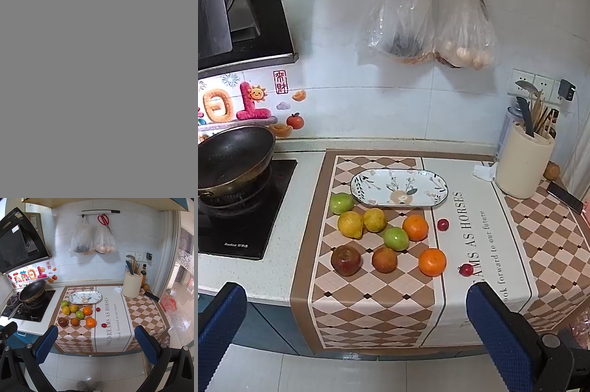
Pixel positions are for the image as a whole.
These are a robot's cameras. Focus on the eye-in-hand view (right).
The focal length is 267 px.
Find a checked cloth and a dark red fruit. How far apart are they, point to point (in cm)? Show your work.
Checked cloth: at (375, 301), depth ≈ 53.2 cm
Dark red fruit: at (346, 260), depth ≈ 55.2 cm
Difference in the image plane ≈ 10.4 cm
Depth difference = 55.2 - 53.2 = 2.0 cm
Straight-line distance = √(difference in the image plane² + depth difference²) = √(10.4² + 2.0²) = 10.6 cm
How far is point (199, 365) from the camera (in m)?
0.066
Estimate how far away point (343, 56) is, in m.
0.698
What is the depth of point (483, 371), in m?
1.007
